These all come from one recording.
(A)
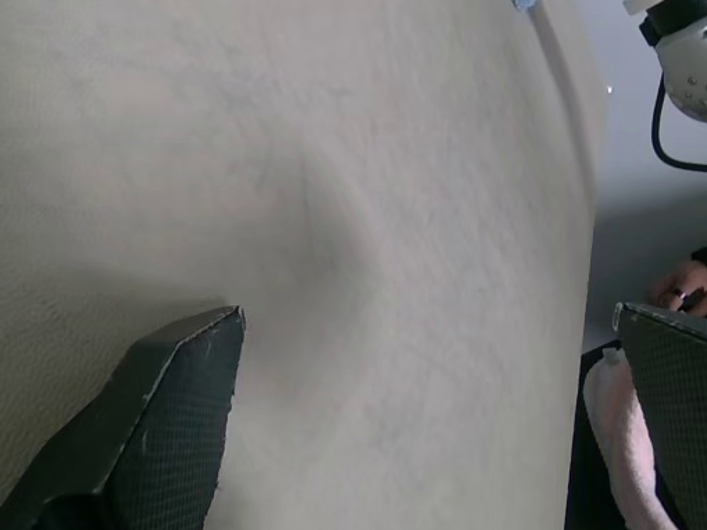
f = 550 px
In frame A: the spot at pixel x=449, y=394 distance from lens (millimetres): 159
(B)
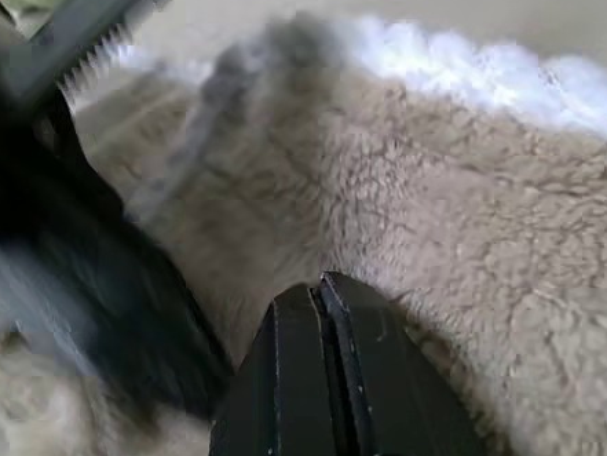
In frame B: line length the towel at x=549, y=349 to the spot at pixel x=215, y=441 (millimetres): 47
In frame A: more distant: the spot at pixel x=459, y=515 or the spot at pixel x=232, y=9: spot at pixel x=459, y=515
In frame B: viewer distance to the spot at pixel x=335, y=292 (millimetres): 85
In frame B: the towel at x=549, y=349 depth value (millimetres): 75
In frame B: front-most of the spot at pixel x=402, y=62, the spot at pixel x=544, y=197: spot at pixel x=544, y=197
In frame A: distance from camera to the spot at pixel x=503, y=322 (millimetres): 207
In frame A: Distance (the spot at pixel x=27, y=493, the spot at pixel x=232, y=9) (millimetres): 99
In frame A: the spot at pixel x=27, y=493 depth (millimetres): 57
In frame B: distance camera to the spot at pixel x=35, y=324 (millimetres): 103
